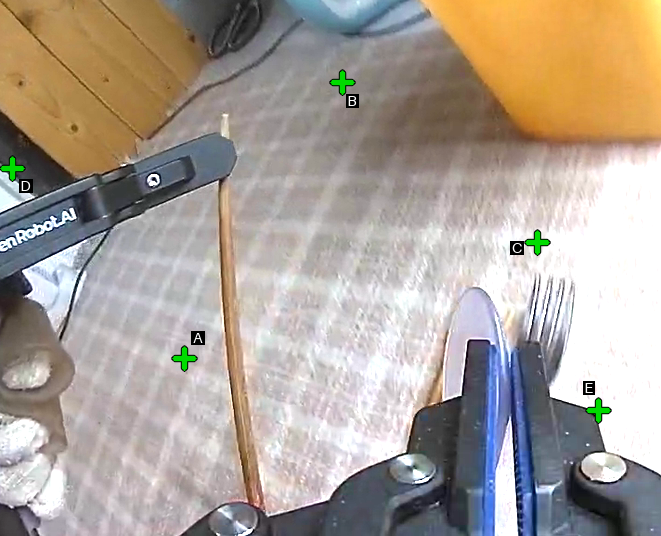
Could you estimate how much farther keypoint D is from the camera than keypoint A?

0.207 m

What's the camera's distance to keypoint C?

0.260 m

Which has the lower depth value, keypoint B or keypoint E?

keypoint E

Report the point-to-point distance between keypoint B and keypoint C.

0.256 m

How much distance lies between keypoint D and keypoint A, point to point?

0.390 m

